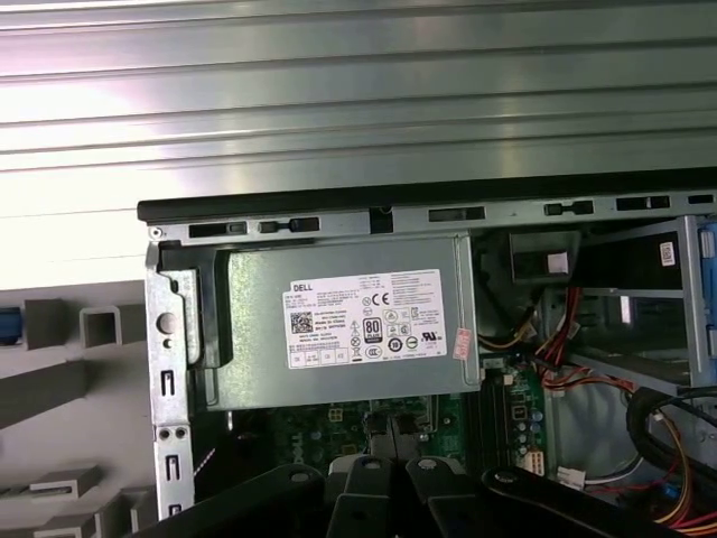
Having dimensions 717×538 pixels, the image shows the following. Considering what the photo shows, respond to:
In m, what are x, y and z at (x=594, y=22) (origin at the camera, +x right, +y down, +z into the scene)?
(0.208, -0.221, 0.386)

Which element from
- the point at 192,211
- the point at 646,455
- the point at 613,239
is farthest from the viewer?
the point at 646,455

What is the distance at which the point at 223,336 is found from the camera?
20.8 cm

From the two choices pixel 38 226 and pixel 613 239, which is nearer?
pixel 613 239

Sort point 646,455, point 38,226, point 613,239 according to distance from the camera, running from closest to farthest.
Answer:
1. point 613,239
2. point 646,455
3. point 38,226

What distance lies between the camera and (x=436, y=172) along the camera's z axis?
378 mm

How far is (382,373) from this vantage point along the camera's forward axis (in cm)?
21.6

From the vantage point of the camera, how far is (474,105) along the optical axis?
38.1 centimetres

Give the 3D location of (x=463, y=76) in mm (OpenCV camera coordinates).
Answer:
(91, -171, 381)

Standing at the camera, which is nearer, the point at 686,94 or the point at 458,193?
the point at 458,193

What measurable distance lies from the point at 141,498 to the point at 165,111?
0.316 metres

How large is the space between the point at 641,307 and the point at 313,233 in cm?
30.7

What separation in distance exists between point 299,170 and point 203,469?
244mm

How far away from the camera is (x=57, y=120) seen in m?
0.370

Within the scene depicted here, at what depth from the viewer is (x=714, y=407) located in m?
0.369

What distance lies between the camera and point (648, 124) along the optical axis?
386 mm

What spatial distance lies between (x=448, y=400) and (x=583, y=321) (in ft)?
0.425

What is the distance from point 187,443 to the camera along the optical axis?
19.7 centimetres

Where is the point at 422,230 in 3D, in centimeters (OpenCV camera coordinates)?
(3.0, -2.1, 20.9)

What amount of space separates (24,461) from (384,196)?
371mm

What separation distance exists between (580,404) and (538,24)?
1.083 feet

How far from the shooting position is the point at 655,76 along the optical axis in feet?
1.268

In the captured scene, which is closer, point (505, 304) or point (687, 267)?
point (687, 267)
